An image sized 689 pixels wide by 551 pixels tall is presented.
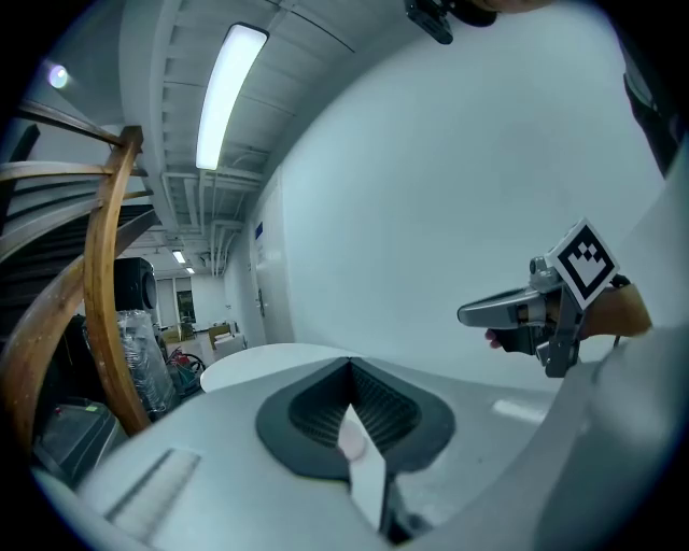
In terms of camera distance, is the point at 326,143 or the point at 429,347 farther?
the point at 326,143

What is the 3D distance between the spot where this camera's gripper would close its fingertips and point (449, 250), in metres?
0.43

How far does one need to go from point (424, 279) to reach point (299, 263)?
0.74 m

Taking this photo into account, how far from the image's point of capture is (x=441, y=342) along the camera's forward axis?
0.43 m

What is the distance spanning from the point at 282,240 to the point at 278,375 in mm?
892

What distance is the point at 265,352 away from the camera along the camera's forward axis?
784 mm

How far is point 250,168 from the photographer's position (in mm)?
1445

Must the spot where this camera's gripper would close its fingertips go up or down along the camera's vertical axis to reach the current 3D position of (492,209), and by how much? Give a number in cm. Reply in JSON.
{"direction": "up", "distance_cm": 22.7}

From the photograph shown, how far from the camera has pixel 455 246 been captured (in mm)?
395

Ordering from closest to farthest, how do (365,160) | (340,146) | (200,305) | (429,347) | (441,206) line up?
1. (441,206)
2. (429,347)
3. (365,160)
4. (340,146)
5. (200,305)

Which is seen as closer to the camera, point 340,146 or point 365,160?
point 365,160

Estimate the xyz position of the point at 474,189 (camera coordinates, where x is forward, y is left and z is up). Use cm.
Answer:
(33.8, -33.6, 23.4)

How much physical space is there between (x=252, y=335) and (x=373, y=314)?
8.251ft

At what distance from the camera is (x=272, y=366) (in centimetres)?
62.8

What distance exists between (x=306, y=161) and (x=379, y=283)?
873 mm

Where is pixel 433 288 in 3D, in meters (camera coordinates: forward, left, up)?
(0.449, -0.252, -0.034)

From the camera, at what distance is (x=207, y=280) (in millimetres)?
3488

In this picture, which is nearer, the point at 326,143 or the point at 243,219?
the point at 326,143

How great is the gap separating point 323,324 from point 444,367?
60.4cm

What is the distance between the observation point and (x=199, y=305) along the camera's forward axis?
3.33m

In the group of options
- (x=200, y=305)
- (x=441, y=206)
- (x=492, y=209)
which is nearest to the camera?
(x=492, y=209)

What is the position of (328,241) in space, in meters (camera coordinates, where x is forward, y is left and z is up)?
(0.764, 0.091, 0.173)

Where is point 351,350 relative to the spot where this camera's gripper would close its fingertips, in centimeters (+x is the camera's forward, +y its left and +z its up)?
(59.9, -0.8, -28.1)

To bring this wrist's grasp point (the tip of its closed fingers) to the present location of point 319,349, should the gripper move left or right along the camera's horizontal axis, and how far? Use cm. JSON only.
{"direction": "left", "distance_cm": 15.4}

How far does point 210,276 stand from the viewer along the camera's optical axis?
3555 millimetres

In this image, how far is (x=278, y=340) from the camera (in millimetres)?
1431

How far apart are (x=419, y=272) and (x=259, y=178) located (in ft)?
5.79
